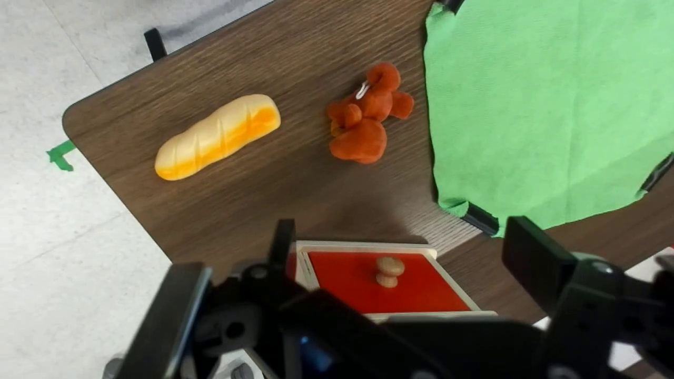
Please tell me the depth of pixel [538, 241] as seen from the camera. About 136 mm from the camera.
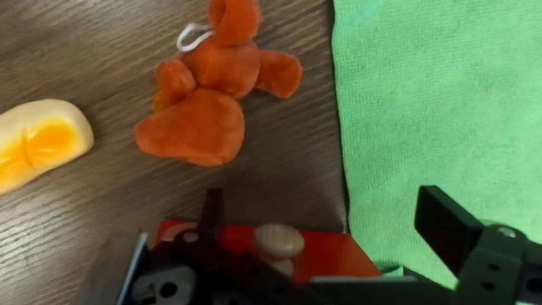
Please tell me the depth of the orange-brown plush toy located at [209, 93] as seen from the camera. About 160 mm from the camera.
